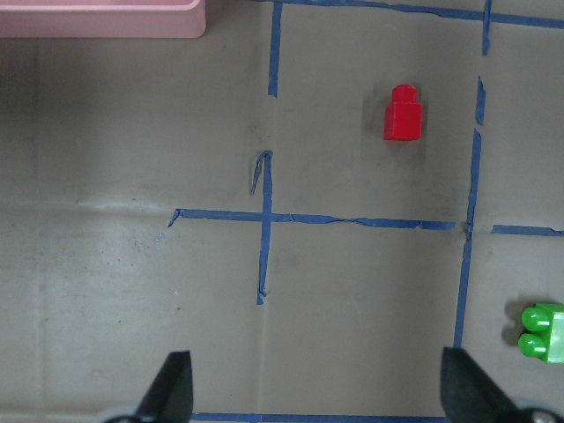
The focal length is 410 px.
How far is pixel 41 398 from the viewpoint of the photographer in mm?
469

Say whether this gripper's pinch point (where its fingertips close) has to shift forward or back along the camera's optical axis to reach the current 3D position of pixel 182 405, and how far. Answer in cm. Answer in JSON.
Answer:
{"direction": "back", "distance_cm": 2.7}

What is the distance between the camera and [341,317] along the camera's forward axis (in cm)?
48.1

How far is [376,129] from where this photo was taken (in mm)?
462

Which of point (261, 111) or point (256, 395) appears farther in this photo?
point (256, 395)

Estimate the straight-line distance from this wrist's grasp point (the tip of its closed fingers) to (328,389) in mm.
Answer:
366

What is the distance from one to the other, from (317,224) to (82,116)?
0.283m

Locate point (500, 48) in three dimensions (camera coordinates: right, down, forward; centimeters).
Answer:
(24.5, -18.5, 46.2)

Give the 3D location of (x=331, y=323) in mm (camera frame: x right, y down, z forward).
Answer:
(56, 132, 481)

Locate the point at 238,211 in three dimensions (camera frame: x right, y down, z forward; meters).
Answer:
(-0.051, 0.000, 0.462)

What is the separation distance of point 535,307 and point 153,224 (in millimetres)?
453

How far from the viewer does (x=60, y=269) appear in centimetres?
45.6

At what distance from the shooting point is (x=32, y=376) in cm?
46.6

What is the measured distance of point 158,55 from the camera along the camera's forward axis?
17.35 inches

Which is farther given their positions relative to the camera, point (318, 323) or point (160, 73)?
point (318, 323)

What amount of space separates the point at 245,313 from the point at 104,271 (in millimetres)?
165

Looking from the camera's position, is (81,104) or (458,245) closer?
(81,104)

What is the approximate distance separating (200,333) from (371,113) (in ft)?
1.043

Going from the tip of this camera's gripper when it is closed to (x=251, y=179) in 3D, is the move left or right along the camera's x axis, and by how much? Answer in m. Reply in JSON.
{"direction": "left", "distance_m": 0.048}

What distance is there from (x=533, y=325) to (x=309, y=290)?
0.261 m

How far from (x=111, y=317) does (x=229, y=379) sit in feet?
0.502

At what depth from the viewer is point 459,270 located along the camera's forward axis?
1.589 feet

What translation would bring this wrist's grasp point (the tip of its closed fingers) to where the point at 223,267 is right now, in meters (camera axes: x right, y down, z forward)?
(-0.081, 0.006, 0.307)

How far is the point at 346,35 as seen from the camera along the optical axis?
17.72 inches

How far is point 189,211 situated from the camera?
45.9cm
